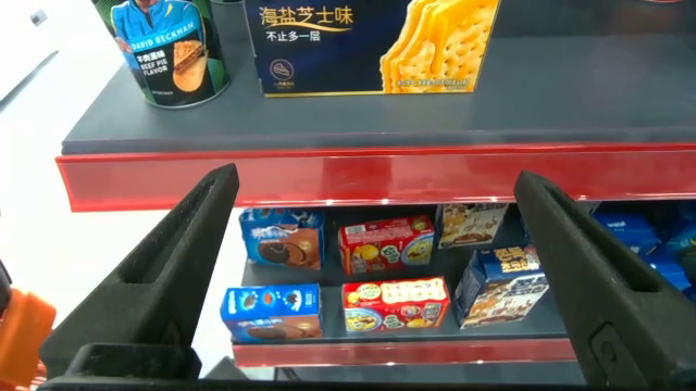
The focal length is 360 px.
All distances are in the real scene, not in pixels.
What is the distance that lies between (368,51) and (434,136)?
0.260 ft

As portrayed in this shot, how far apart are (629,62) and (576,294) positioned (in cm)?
34.8

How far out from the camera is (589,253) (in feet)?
0.288

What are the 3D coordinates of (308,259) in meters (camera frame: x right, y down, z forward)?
(-0.070, 0.105, 0.630)

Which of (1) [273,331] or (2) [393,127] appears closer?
(2) [393,127]

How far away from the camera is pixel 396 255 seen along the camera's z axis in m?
0.620

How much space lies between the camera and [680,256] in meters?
0.585

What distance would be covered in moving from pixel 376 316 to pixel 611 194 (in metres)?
0.359

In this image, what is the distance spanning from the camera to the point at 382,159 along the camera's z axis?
0.246 metres

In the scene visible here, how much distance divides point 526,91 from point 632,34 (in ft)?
0.578

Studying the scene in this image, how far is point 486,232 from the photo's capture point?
2.147 feet

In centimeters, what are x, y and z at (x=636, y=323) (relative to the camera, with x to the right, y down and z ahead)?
(5.9, 2.5, 7.2)

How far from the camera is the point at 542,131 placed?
262mm

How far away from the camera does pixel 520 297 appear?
0.514m

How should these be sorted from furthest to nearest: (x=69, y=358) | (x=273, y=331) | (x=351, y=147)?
(x=273, y=331)
(x=351, y=147)
(x=69, y=358)

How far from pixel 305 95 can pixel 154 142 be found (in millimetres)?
117

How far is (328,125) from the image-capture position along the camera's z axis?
26.5 cm

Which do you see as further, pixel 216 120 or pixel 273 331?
pixel 273 331

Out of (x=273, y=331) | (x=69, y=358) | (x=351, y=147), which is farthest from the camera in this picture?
(x=273, y=331)

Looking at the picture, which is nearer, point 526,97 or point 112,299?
point 112,299

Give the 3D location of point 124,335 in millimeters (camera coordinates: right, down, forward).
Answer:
(-43, 26, 68)

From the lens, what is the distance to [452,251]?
26.45 inches

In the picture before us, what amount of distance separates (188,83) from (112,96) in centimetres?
7.4
